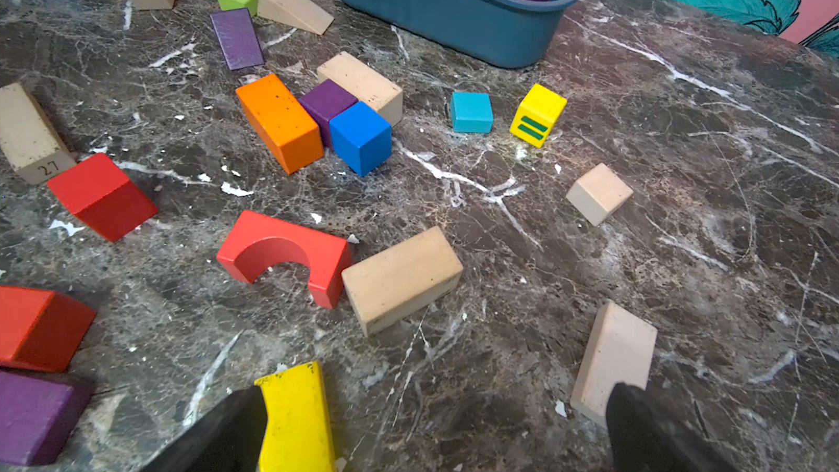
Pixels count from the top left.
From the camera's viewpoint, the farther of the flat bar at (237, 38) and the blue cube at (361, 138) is the flat bar.
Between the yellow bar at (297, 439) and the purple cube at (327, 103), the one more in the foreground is the yellow bar.
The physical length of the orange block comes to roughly 6.6 cm.
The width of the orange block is 3.3 cm.
